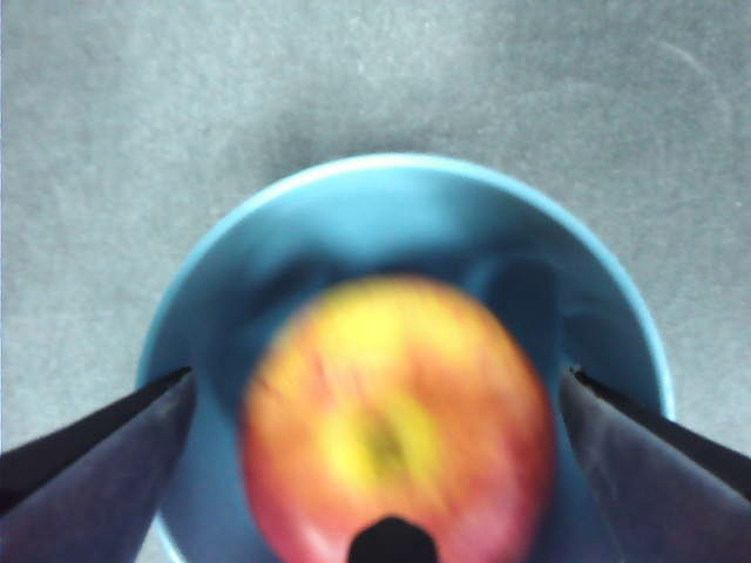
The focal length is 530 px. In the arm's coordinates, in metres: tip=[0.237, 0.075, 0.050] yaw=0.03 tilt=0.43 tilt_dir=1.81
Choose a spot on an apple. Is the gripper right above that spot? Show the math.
Apple: at (397, 421)
Going straight down, the gripper lands at: (384, 381)
Gap right in the picture ≈ 0.005 m
Gap up in the picture ≈ -0.004 m
Picture right, in the arm's axes = (cos(yaw), sin(yaw)) = (cos(0.03), sin(0.03)) = (1.000, 0.030)
Picture up, in the arm's axes = (-sin(yaw), cos(yaw)) = (-0.030, 1.000)
Move = gap right × picture right + gap up × picture up = 0.005 × (1.000, 0.030) + (-0.004) × (-0.030, 1.000) = (0.005, -0.004) m
Goal = tip + move = (0.237, 0.075) + (0.005, -0.004) = (0.242, 0.071) m
Distance to move = √(0.005² + (-0.004)²) = 0.006 m
Lined up (within 0.02 m)? 0.006 < 0.02, so yes
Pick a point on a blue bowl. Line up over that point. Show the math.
Blue bowl: at (386, 207)
Going straight down, the gripper lands at: (384, 381)
Gap right in the picture ≈ 0.000 m
Gap up in the picture ≈ 0.045 m
Picture right, in the arm's axes = (cos(yaw), sin(yaw)) = (cos(0.03), sin(0.03)) = (1.000, 0.030)
Picture up, in the arm's axes = (-sin(yaw), cos(yaw)) = (-0.030, 1.000)
Move = gap right × picture right + gap up × picture up = 0.000 × (1.000, 0.030) + 0.045 × (-0.030, 1.000) = (-0.001, 0.045) m
Goal = tip + move = (0.237, 0.075) + (-0.001, 0.045) = (0.236, 0.120) m
Distance to move = √((-0.001)² + 0.045²) = 0.045 m
Already lined up (within 0.02 m)? 0.045 ≥ 0.02, so no
